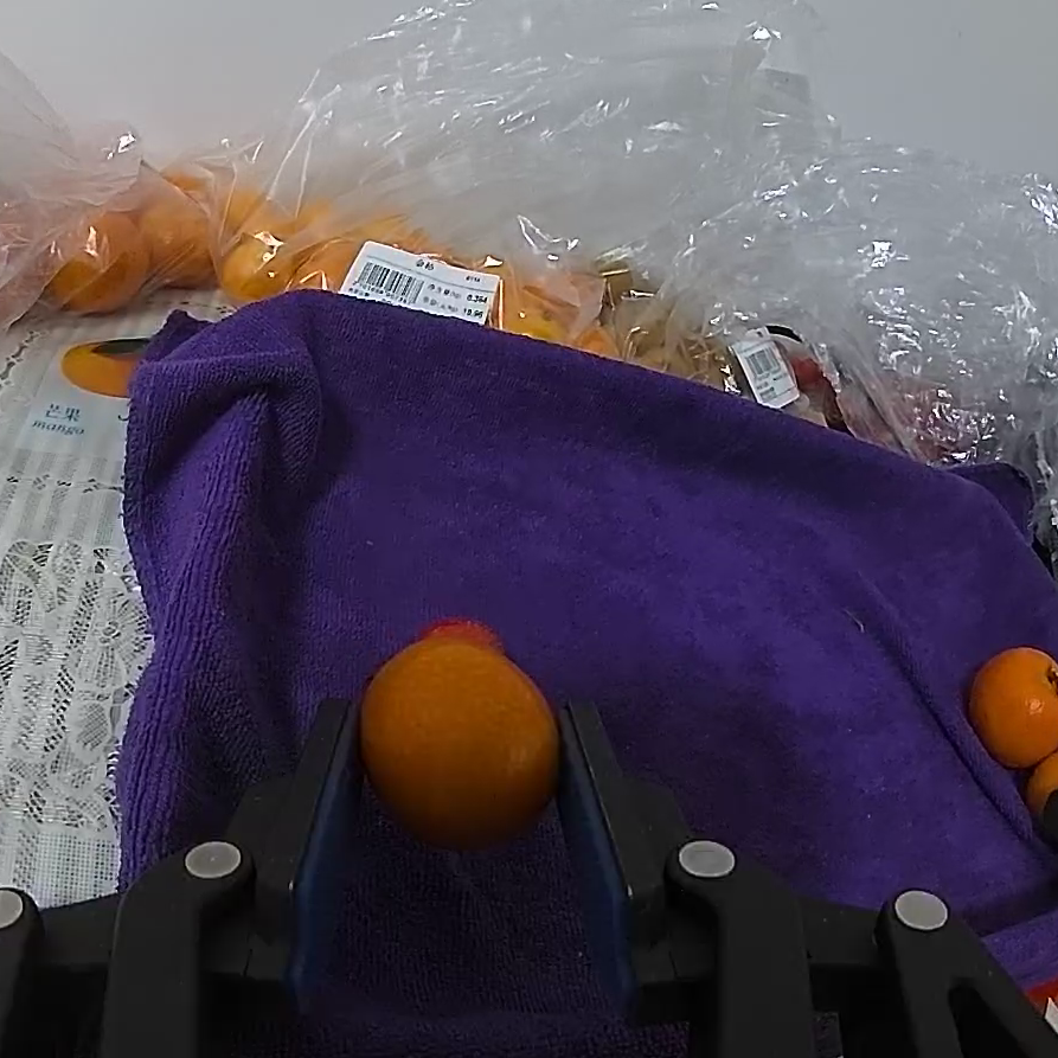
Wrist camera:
**The small orange fruit or the purple towel, which one's closer?**
the small orange fruit

**Teleop here, how wide is the small orange fruit so I can set the jaws? Answer in cm.**
3.0 cm

